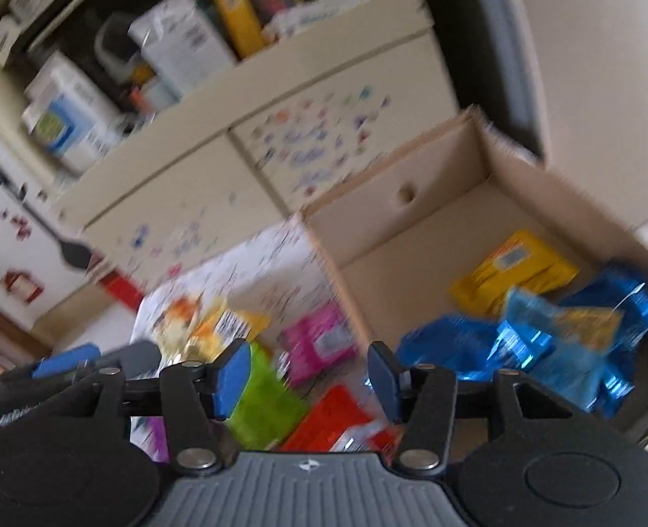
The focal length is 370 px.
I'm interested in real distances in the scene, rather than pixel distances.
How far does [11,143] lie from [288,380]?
47.2cm

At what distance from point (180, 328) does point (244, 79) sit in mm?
282

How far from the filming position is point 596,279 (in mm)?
200

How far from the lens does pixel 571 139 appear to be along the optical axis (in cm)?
37.4

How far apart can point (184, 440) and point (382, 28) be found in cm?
43.1

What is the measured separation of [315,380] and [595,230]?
10.29 inches

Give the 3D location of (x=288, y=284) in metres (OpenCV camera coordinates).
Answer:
(-0.039, 0.023, 0.418)

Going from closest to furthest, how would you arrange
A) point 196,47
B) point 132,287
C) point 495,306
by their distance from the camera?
point 495,306 < point 196,47 < point 132,287

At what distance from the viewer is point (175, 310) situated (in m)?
0.40

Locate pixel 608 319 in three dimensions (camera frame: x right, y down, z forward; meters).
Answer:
(0.157, 0.031, 0.162)

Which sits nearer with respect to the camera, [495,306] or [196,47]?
[495,306]

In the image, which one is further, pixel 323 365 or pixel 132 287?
pixel 132 287

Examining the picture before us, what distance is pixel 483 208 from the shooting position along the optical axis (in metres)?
0.34

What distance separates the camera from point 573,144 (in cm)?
37.9

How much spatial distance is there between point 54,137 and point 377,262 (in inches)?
17.30

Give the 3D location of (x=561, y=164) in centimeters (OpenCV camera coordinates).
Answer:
(30.3, -12.4, 39.9)

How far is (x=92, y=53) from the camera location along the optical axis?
1.274 feet

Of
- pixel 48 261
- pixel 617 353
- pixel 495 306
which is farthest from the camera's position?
pixel 48 261

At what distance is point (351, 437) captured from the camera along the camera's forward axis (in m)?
0.24

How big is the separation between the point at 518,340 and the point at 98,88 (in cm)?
55.5

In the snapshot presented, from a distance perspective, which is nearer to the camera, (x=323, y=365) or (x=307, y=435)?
(x=307, y=435)

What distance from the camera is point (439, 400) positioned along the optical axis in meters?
0.08

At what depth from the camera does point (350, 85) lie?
0.40m
